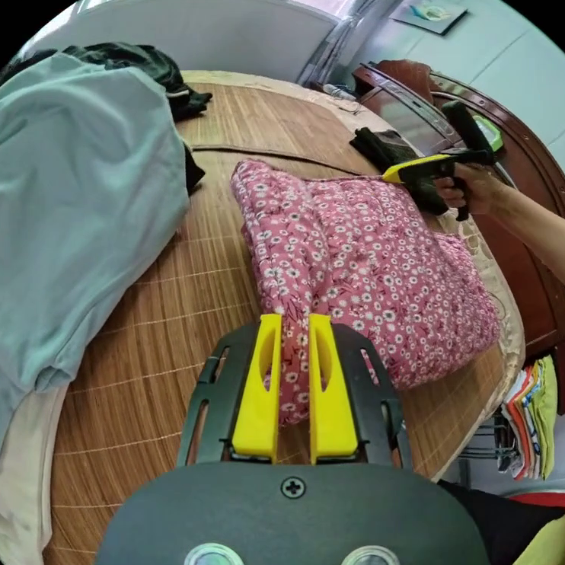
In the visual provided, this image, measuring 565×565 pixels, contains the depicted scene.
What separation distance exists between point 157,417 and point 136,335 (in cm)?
9.3

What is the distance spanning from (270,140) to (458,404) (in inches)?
29.22

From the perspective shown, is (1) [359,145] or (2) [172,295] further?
(1) [359,145]

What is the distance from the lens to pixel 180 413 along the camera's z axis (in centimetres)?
18.2

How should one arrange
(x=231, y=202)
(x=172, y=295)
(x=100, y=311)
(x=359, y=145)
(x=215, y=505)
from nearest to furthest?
(x=215, y=505), (x=100, y=311), (x=172, y=295), (x=231, y=202), (x=359, y=145)

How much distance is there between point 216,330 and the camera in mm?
242

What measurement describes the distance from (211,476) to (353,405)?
5.3cm

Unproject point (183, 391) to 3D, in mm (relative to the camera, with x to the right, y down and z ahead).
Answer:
(-107, 112, 195)

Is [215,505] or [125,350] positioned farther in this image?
[125,350]

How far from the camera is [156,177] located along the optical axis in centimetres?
23.6

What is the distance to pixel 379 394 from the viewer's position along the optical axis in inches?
2.76

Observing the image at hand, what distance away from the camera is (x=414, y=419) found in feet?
0.843

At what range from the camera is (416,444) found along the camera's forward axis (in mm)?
234

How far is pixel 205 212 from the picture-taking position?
0.319 m

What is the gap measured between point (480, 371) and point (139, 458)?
0.713 meters

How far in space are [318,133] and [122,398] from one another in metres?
0.817

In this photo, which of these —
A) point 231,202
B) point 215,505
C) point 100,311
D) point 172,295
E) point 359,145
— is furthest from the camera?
point 359,145

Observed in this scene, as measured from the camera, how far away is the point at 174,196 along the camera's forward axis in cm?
26.0

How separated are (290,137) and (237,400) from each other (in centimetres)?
64.3

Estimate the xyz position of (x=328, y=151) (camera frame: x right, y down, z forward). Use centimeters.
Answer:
(12.7, -38.5, 56.8)

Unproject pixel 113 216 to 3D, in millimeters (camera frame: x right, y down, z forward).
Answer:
(-181, -78, 188)

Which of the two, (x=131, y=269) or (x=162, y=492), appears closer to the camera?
(x=162, y=492)

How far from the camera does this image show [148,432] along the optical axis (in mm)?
160
